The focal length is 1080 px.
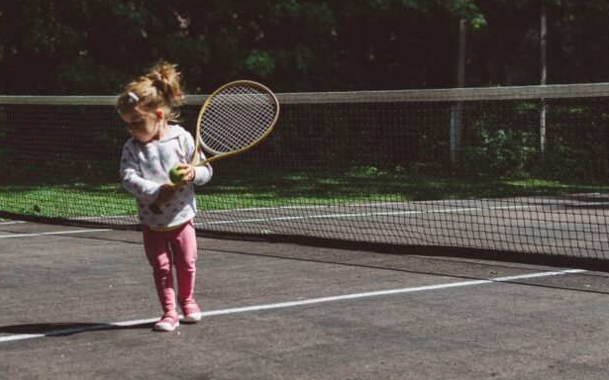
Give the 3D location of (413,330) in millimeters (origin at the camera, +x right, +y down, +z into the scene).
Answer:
(658, 846, 6535)

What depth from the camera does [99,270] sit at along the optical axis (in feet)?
29.8

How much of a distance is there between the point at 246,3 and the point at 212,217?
1079 centimetres

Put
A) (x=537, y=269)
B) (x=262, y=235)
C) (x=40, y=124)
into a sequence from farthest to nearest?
(x=40, y=124)
(x=262, y=235)
(x=537, y=269)

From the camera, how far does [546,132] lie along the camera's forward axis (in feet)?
75.0

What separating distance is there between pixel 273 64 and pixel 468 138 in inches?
177

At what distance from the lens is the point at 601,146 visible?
2355 cm

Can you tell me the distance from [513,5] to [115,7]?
8979mm

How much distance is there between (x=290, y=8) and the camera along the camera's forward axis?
23359 millimetres

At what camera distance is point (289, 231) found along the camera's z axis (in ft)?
40.2

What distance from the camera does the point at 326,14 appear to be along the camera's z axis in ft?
77.6

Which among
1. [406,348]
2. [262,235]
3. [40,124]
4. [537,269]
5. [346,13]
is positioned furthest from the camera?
[346,13]

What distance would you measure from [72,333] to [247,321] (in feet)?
3.57

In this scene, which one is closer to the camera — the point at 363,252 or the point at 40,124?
the point at 363,252

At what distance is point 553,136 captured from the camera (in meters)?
22.7

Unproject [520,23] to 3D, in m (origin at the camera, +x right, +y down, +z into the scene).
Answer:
(4.96, -3.84, 24.88)

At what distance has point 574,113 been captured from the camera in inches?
919

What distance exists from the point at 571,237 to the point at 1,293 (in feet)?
22.3

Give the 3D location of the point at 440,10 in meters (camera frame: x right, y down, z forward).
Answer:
(2.94, -3.90, 23.46)

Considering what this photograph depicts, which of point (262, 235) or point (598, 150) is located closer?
point (262, 235)

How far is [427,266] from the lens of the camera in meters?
9.34

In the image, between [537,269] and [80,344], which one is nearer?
[80,344]

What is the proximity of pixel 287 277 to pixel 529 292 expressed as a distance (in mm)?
1924
